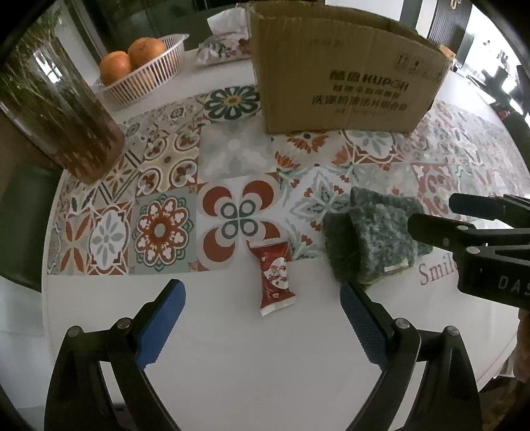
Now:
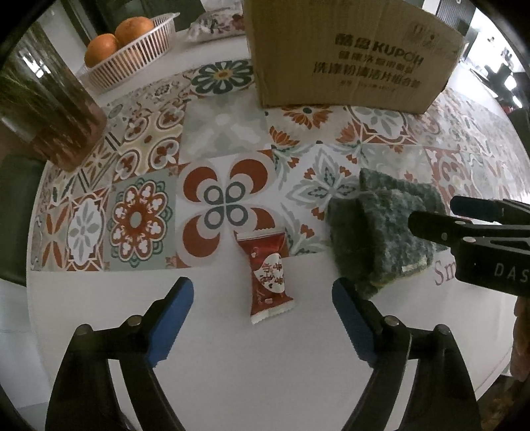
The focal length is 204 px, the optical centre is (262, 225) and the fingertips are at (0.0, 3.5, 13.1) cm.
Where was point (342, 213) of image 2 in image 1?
[335, 225]
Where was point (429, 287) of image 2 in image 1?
[414, 286]
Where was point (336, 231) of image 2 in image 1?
[330, 240]
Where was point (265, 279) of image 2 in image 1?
[272, 278]
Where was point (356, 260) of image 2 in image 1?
[348, 264]
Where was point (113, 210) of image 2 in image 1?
[138, 221]
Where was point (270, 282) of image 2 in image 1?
[277, 280]
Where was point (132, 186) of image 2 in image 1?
[155, 201]
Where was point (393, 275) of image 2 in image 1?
[377, 273]
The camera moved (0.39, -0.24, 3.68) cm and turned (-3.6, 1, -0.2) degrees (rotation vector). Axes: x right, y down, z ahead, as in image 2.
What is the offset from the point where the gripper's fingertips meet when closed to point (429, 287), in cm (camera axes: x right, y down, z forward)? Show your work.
Match in image 1: (414, 286)
Lens distortion: too large to triangulate
Depth ≈ 13.8 cm
Right of the camera ≈ 15.8 cm
Down from the camera ≈ 5.9 cm
Offset = (right, down, depth) - fingertips = (15.8, 5.9, 13.8) - (0.0, 3.5, 13.1) = (15.8, 2.4, 0.7) cm
Would closing now pinch that exact spot? no
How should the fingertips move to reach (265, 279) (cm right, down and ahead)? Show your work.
Match in image 1: (272, 278)
Lens distortion: small
Corrected for the turn = (272, 278) rotated by (3.6, -1, 0.2) degrees = (268, 265)
Parallax in y = 265 - 279 = -14 px
Pixels from centre = 265 - 225 = 40 px
Depth = (focal length × move down - pixels from centre × move ahead) / parallax = (204 × (-0.24) - 40 × 3.68) / (-14) = (-48.96 - 147.2) / (-14) = -196.16 / (-14) = 14.0 cm
Right of the camera = (x - centre x) × depth / focal length = (265 - 262) × 14.0 / 204 = 0.2 cm
Down from the camera = (y - centre y) × depth / focal length = (279 - 225) × 14.0 / 204 = 3.7 cm
Offset = (right, down, depth) - fingertips = (0.2, 3.7, 14.0) - (0.0, 3.5, 13.1) = (0.2, 0.2, 0.9) cm
Would closing now pinch that exact spot? maybe
